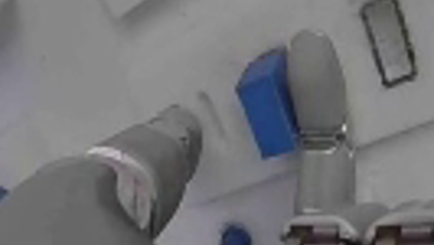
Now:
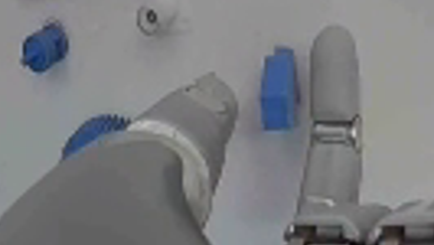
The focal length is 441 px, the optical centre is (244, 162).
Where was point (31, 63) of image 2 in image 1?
out of view
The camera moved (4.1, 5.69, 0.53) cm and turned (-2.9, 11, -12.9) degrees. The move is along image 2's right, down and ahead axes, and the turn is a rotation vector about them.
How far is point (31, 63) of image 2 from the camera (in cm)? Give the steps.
In image 1: out of view, so can't triangulate
Depth ≈ 16.8 cm
